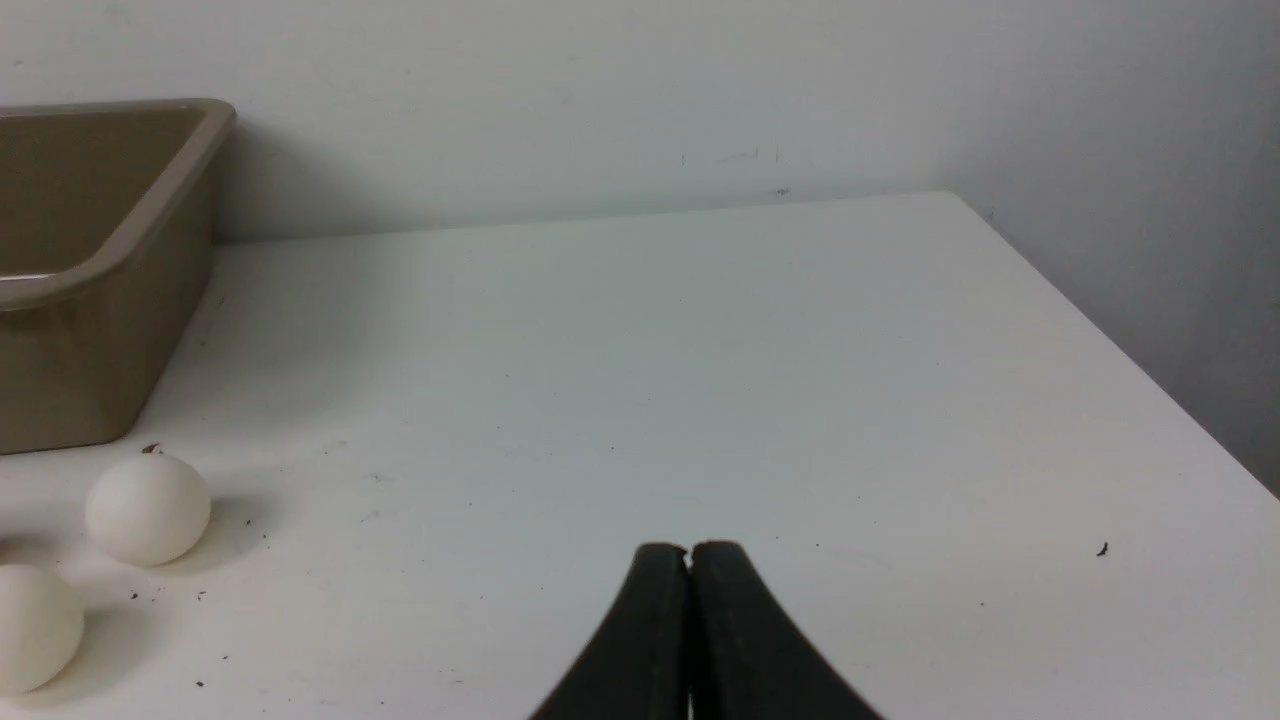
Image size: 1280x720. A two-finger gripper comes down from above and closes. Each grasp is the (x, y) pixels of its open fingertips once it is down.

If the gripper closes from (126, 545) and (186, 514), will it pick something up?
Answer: No

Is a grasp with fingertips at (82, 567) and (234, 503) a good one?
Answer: Yes

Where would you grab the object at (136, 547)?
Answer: [[77, 558], [238, 514]]

